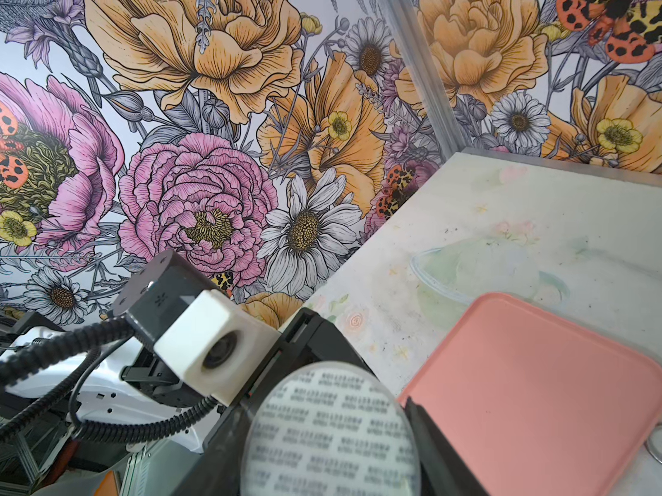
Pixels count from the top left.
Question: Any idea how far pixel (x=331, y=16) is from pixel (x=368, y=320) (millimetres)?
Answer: The real-world distance between pixel (x=331, y=16) and pixel (x=368, y=320) is approximately 591 mm.

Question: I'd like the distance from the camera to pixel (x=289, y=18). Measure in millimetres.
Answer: The range from the camera to pixel (x=289, y=18) is 560 mm.

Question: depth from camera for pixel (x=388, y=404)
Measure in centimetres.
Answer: Pixel (x=388, y=404) is at a depth of 8.1 cm.

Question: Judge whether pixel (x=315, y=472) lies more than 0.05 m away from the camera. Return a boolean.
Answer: true

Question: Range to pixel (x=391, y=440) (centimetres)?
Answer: From the lens, pixel (x=391, y=440) is about 7.6 cm away.

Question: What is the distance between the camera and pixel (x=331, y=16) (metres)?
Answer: Pixel (x=331, y=16) is at a depth of 0.585 m.

